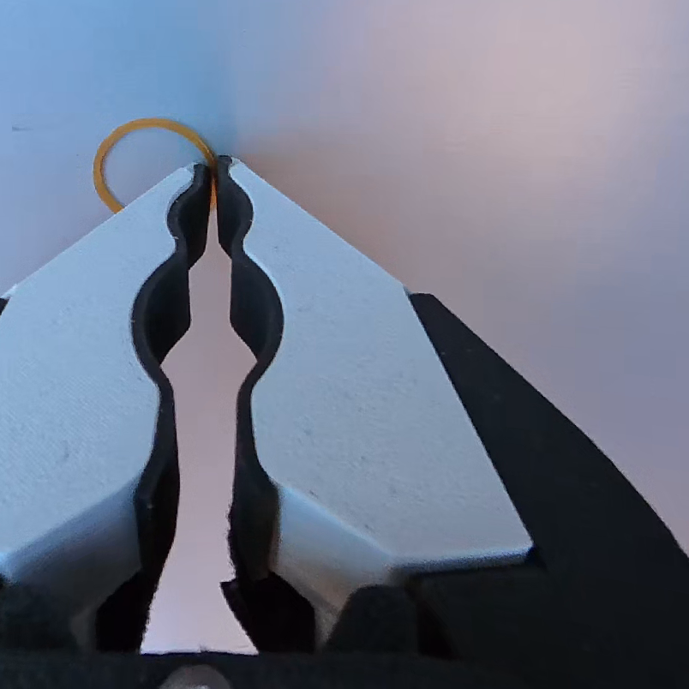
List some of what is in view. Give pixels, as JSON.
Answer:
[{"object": "rubber band", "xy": [128, 139]}]

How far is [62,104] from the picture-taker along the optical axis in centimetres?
13.1

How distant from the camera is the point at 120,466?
72 mm

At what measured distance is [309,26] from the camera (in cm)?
12.6

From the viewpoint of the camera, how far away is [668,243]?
6.95 inches

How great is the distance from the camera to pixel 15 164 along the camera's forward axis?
13.9cm

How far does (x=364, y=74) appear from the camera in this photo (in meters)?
0.135
